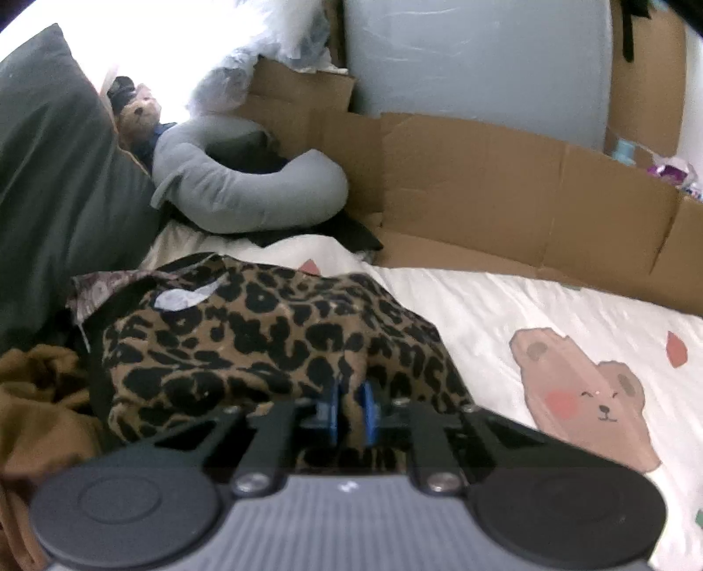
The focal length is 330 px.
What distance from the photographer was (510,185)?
43.4 centimetres

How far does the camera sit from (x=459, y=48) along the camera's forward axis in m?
0.353

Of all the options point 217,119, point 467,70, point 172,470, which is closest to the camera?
point 172,470

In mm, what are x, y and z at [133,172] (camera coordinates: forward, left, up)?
(354, 298, 186)

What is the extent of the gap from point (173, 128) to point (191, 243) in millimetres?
200

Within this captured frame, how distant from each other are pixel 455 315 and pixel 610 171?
0.331 meters

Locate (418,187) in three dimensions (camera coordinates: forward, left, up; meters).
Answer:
(0.517, -0.119, 0.200)

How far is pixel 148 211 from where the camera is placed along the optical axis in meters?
0.366

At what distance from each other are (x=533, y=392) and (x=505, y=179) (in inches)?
12.64

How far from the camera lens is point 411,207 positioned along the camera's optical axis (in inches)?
21.54

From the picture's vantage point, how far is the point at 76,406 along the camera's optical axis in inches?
8.10

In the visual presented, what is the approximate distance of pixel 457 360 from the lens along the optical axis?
33.2cm

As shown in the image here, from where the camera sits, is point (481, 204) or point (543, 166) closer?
point (543, 166)

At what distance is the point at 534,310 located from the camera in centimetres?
37.3

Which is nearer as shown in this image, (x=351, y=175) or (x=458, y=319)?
(x=458, y=319)

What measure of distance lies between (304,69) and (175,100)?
24.5 centimetres

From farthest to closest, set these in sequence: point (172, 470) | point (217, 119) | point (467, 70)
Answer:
point (217, 119) > point (467, 70) > point (172, 470)

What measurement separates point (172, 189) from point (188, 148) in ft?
0.248

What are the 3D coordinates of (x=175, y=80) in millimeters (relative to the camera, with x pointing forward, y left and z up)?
(407, 299, 392)

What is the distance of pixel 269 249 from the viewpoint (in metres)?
0.394

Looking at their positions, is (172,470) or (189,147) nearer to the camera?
(172,470)

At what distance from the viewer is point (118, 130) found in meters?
0.362

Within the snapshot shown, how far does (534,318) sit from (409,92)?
38.6 cm
